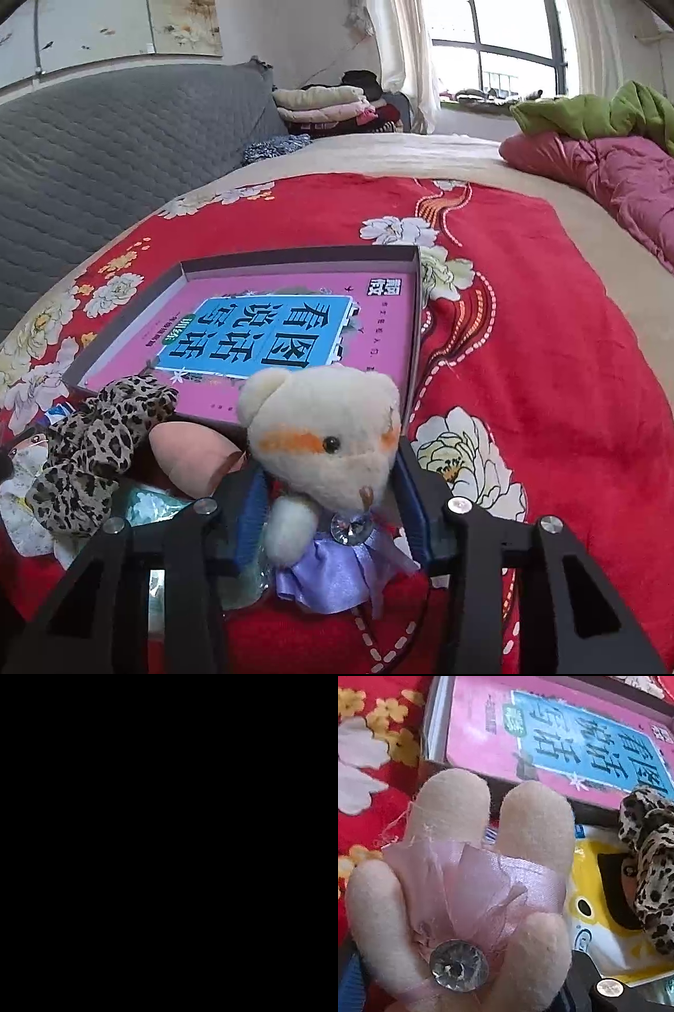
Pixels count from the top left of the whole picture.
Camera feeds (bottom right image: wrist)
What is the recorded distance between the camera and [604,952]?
15.5 centimetres

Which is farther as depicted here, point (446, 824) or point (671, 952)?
point (671, 952)

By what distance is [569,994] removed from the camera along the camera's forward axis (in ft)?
0.26

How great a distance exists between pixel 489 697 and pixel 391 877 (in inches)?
10.13

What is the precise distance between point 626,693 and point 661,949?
0.34m

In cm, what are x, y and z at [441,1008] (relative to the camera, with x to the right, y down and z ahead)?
(-1.6, 4.4, 8.7)

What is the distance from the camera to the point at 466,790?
99mm

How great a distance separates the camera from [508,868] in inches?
3.51

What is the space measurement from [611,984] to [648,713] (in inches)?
16.08

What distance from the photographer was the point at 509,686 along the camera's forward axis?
0.33m

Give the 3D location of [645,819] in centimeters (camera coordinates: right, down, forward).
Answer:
(7.6, -1.2, 18.3)

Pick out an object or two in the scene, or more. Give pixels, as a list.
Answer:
- shallow box (440, 707)

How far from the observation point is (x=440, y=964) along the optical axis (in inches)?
3.33

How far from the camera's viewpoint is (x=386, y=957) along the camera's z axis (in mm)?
84

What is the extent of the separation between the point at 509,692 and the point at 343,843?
23.5 cm

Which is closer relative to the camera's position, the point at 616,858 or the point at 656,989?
the point at 656,989

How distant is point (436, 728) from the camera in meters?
0.25

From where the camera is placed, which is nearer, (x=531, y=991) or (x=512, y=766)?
(x=531, y=991)
